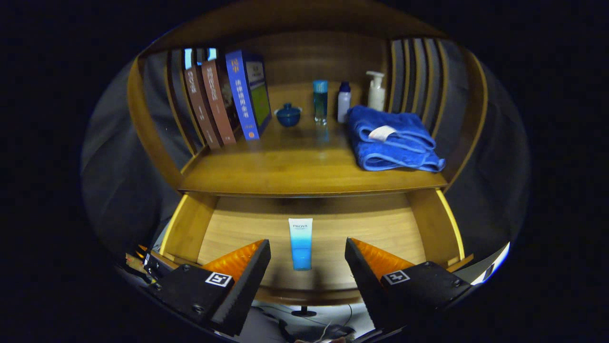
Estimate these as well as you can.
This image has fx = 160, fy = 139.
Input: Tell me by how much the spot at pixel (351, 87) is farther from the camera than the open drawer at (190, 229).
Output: 6.2 in.
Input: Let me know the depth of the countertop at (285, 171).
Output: 10.3 in.
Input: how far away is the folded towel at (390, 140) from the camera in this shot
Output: 8.7 in.
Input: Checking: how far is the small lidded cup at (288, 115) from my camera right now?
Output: 14.1 in.
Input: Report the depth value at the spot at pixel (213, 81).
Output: 8.8 in.
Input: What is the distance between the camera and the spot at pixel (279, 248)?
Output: 10.1 in.
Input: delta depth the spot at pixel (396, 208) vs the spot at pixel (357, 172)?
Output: 2.1 in.
